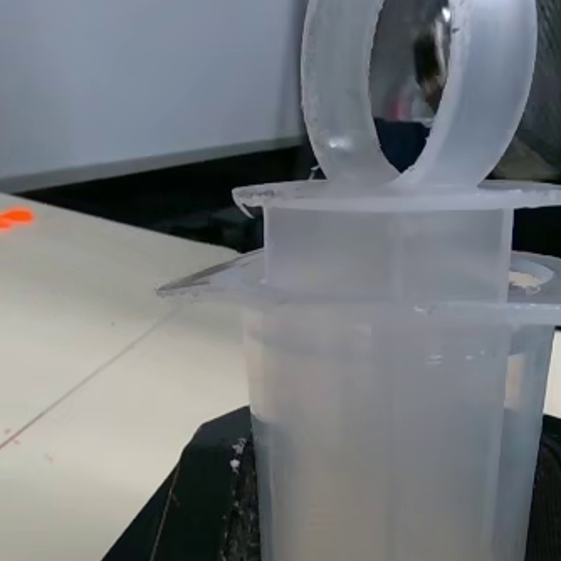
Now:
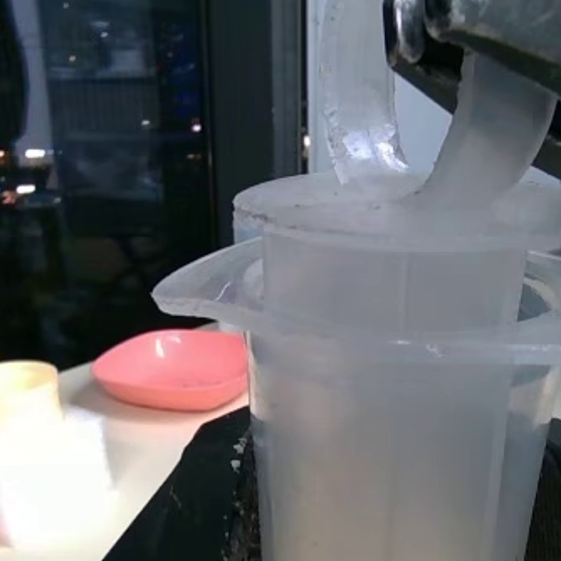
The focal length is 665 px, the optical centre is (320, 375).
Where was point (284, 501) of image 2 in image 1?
moved
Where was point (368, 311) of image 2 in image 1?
moved
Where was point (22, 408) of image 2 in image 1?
out of view
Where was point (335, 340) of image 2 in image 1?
moved
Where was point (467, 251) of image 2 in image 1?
moved
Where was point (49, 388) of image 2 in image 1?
out of view
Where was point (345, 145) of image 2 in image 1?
moved
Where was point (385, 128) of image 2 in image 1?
moved
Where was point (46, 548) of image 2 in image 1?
out of view
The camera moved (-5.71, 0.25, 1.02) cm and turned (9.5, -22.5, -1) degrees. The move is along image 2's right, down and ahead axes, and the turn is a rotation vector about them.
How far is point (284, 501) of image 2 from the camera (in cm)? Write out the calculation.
Match in image 1: it moved, so can't triangulate
Depth ~ 8.0 cm
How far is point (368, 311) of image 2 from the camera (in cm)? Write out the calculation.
Match in image 1: it moved, so can't triangulate
Depth ~ 6.7 cm
